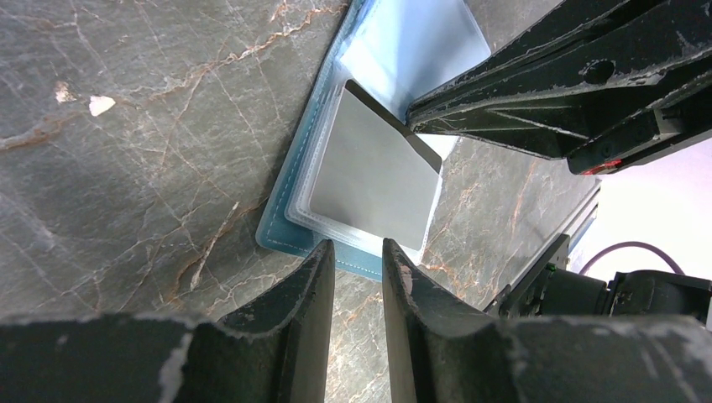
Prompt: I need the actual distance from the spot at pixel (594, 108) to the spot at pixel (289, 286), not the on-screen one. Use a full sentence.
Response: A straight line from the spot at pixel (594, 108) to the spot at pixel (289, 286) would be 14.5cm long.

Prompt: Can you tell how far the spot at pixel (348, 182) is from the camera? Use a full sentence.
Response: The camera depth at the spot at pixel (348, 182) is 15.0cm.

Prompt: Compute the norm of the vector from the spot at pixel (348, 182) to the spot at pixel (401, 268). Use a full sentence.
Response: The spot at pixel (401, 268) lies at a distance from the spot at pixel (348, 182) of about 5.5cm.

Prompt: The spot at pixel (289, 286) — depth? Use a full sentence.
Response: As far as I can tell, the spot at pixel (289, 286) is 9.4cm from the camera.

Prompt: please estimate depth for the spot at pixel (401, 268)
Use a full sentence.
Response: The range from the camera to the spot at pixel (401, 268) is 10.6cm.

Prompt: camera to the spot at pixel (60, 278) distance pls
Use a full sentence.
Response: The camera depth at the spot at pixel (60, 278) is 9.5cm.

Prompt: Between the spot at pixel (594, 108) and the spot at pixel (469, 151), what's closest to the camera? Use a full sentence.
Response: Depth-wise, of the spot at pixel (594, 108) and the spot at pixel (469, 151), the nearer is the spot at pixel (594, 108).

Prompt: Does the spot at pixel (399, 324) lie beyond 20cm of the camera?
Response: no

